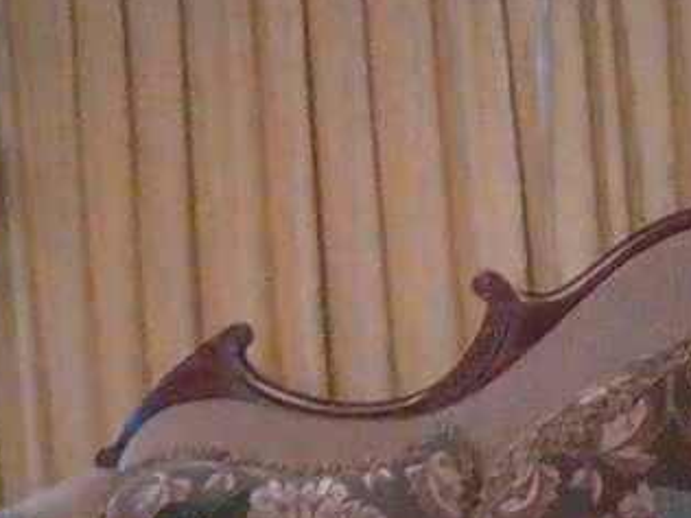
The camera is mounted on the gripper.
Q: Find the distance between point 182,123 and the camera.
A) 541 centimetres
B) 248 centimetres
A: B
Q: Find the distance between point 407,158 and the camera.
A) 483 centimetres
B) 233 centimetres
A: B
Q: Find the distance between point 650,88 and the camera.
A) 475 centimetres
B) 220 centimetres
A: B
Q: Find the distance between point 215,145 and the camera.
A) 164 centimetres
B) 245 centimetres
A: B
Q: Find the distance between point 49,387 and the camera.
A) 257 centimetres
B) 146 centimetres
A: A
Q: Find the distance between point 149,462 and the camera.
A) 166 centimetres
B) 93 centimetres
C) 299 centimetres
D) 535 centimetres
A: A
